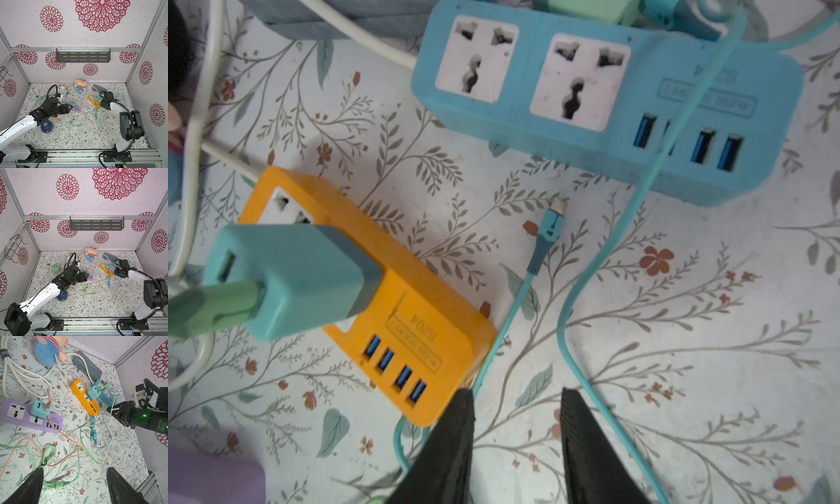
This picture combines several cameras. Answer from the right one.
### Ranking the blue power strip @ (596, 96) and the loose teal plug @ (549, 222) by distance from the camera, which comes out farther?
loose teal plug

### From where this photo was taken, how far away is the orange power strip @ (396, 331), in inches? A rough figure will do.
6

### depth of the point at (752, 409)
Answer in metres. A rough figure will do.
0.12

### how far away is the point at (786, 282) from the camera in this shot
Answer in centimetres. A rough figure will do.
12

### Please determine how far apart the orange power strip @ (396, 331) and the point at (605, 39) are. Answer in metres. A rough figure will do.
0.15

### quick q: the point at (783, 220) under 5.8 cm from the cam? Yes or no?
no

